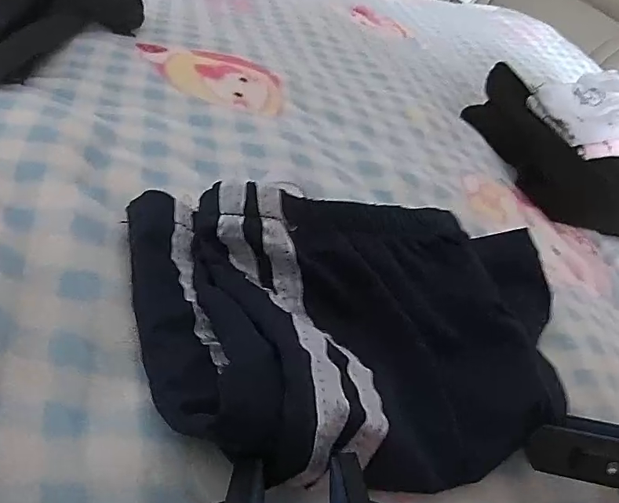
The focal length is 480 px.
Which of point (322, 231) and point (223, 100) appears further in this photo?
point (223, 100)

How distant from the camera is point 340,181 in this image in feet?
0.98

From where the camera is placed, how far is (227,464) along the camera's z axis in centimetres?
13.1

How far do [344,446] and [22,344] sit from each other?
0.342 feet

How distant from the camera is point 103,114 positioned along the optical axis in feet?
0.85

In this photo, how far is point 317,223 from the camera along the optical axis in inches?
7.15

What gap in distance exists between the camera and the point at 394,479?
0.14 metres

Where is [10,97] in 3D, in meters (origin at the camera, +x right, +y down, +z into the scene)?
(-0.160, -0.093, 0.221)

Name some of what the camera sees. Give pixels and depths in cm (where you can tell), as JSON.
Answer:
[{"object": "navy shorts", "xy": [351, 340]}, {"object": "bed", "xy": [5, 325], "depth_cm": 13.2}]

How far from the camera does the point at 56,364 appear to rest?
5.22 inches

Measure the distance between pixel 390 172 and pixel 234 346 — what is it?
243mm

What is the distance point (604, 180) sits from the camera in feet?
1.55

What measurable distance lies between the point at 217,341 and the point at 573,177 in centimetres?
46.8

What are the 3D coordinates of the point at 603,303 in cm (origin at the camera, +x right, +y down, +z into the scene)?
(25.8, 3.4, 36.6)

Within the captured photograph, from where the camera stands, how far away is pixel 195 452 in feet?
0.43

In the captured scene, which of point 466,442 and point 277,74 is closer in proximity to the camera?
point 466,442

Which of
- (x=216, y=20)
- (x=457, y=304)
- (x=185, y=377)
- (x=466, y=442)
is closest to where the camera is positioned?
(x=185, y=377)
